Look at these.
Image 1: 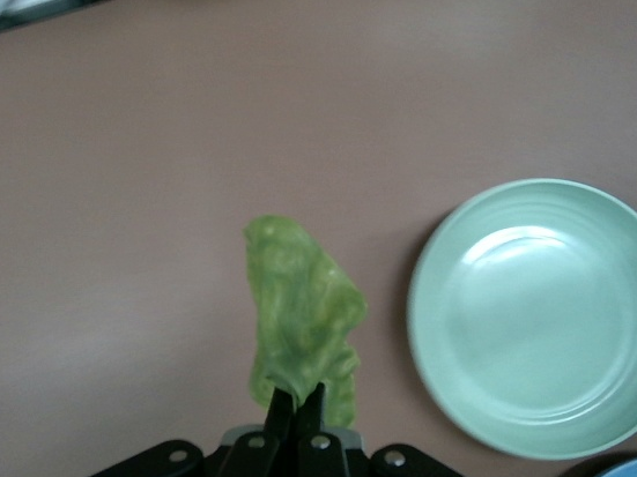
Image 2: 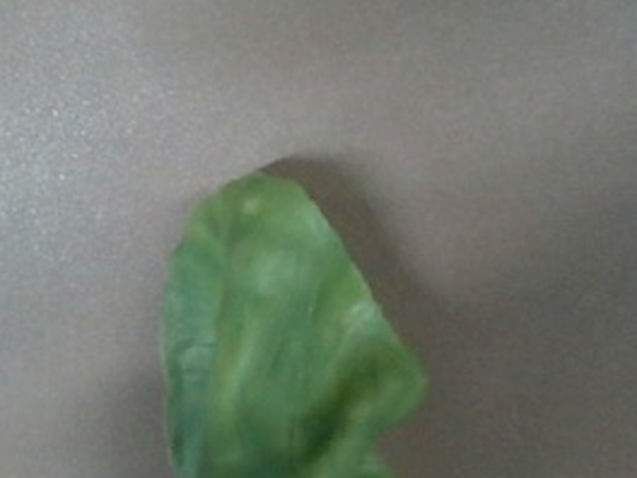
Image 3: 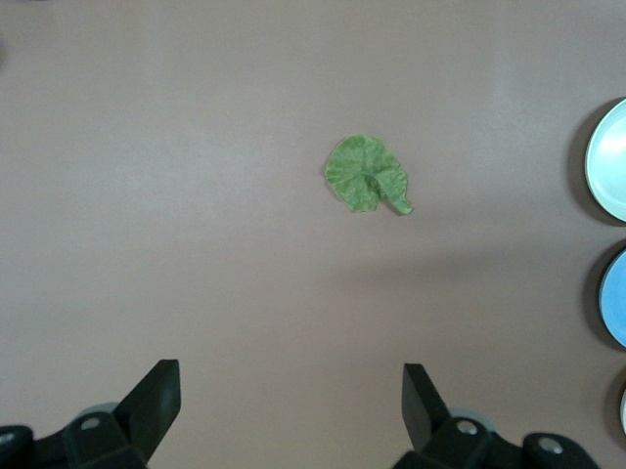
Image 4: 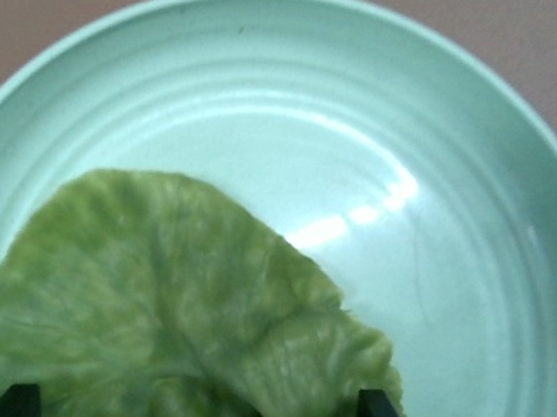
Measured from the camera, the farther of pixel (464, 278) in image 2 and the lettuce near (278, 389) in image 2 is pixel (464, 278) in image 2.
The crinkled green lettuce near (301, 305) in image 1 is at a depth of 0.159 meters.
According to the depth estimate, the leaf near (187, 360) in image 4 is 0.149 meters from the camera.
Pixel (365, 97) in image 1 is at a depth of 0.355 meters.
